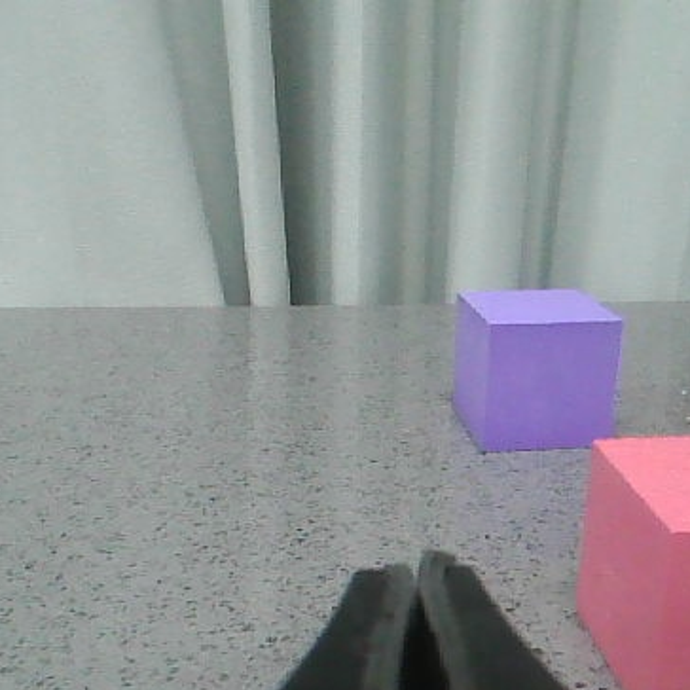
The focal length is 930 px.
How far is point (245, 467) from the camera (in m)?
0.39
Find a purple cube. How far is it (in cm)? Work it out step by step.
Pixel: (537, 351)
Edges: (455, 370), (617, 370)
Size in pixels = 617 - 455 = 162 px
Real size ~ 7.6 cm
Distance from the camera = focal length * real size / size in pixels = 930 * 7.6 / 162 = 43.6 cm
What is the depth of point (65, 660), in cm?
26.5
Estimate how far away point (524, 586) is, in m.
0.31
